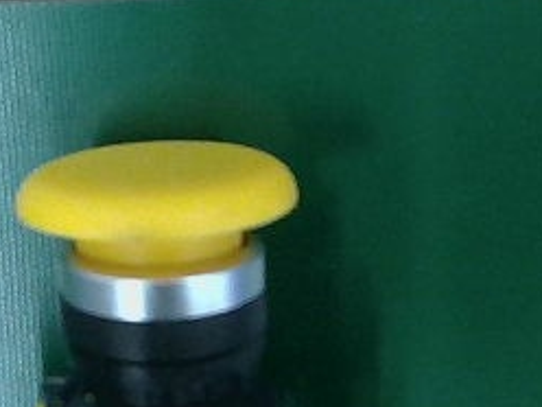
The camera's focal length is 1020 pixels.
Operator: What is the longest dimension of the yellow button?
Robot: 3.9 centimeters
